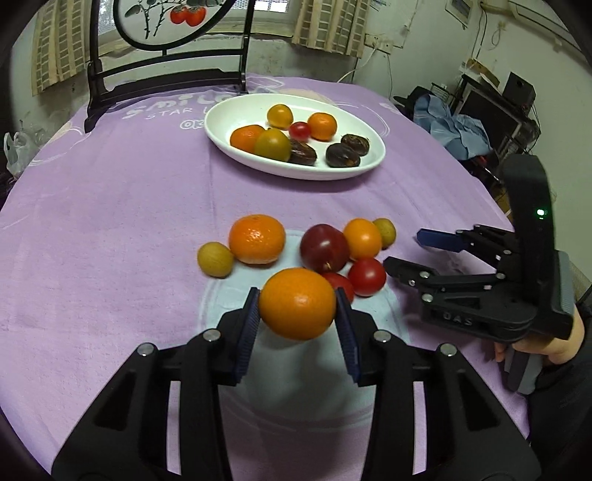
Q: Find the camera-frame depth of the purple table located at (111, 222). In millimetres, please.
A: Maybe 166 millimetres.
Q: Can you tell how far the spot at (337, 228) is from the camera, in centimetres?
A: Close to 21.5 centimetres.
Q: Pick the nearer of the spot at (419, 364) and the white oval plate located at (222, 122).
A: The spot at (419, 364) is closest.
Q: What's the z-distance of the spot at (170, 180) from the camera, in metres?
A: Close to 0.213 metres.
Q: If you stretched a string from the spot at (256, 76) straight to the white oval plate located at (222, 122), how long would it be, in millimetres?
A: About 337 millimetres, straight-line.
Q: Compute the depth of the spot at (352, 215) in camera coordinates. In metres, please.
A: Looks like 0.230 metres.
